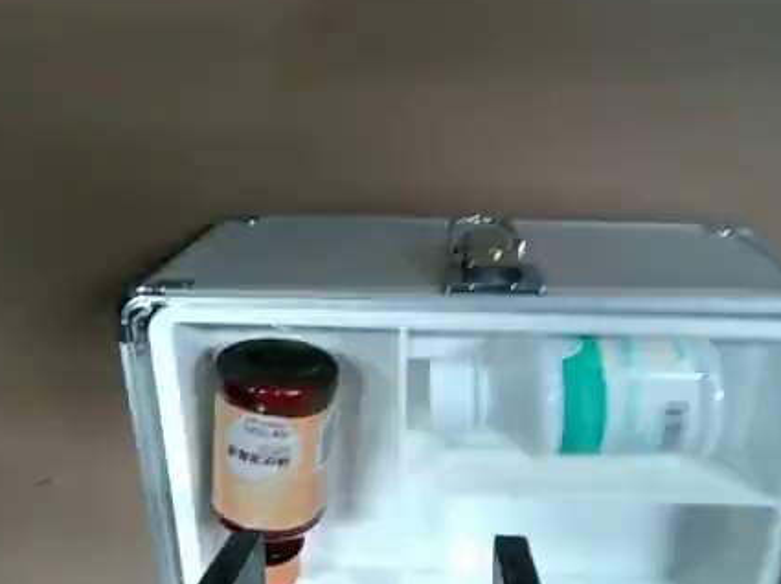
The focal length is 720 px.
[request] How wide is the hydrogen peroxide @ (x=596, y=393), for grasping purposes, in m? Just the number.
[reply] 0.040
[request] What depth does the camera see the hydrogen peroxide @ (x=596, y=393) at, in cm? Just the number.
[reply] 23.5
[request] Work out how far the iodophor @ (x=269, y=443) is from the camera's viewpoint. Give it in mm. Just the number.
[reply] 244
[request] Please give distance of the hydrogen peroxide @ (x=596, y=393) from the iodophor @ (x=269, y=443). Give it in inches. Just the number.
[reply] 4.4
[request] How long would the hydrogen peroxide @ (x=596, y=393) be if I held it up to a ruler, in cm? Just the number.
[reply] 9.8
